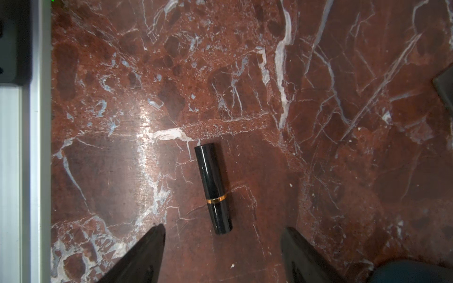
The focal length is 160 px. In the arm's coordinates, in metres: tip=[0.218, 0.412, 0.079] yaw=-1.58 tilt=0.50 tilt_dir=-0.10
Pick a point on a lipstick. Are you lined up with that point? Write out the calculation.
Lipstick: pixel (212, 189)
Spot straight below the gripper: (219, 204)
Gap right in the picture ≈ -0.006 m
Gap up in the picture ≈ 0.013 m
Picture right, in the arm's axes = (cos(yaw), sin(yaw)) = (cos(-1.58), sin(-1.58)) = (-0.009, -1.000)
Picture up, in the arm's axes = (-sin(yaw), cos(yaw)) = (1.000, -0.009)
Move = gap right · picture right + gap up · picture up = -0.006 · (-0.009, -1.000) + 0.013 · (1.000, -0.009) = (0.013, 0.006) m
Target = tip + move = (0.218, 0.412) + (0.013, 0.006) = (0.231, 0.418) m
Length of the move = √(0.013² + 0.006²) = 0.014 m
Lined up (within 0.02 m)? 0.014 < 0.02, so yes
